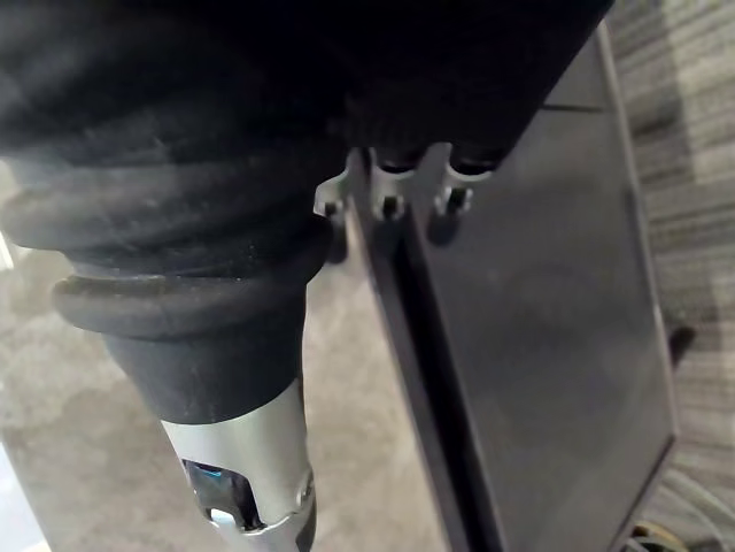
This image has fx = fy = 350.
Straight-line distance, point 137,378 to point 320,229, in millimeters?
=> 45 millimeters
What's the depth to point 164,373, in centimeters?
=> 6.4 centimeters
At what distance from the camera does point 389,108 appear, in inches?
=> 2.5 inches
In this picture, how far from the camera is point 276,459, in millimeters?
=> 81 millimeters
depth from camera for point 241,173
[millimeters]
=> 47 millimeters
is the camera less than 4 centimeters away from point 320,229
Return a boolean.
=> false
